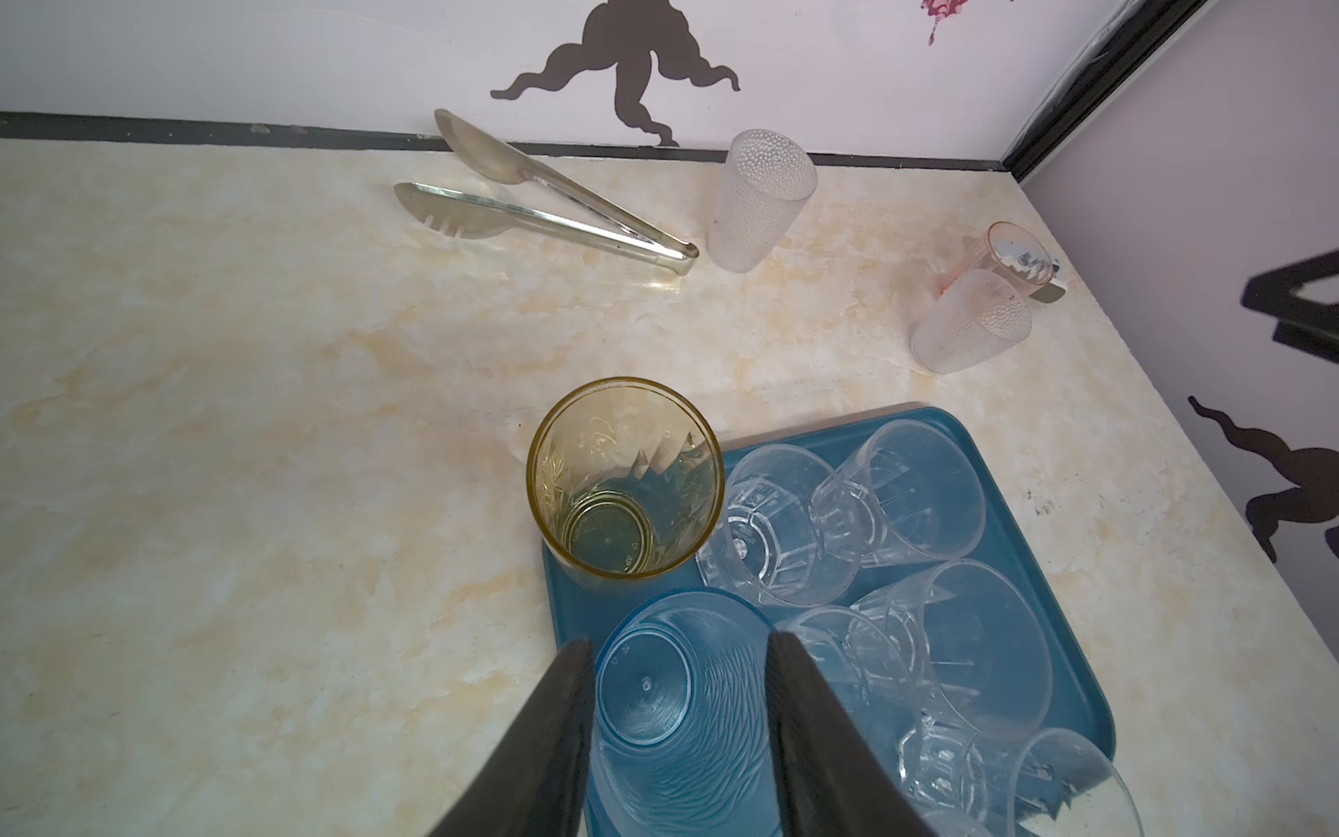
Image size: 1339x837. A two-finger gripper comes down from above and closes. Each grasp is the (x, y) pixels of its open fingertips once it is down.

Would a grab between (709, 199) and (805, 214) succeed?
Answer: Yes

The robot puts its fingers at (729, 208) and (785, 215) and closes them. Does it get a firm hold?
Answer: No

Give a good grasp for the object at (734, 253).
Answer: [[711, 173], [804, 225]]

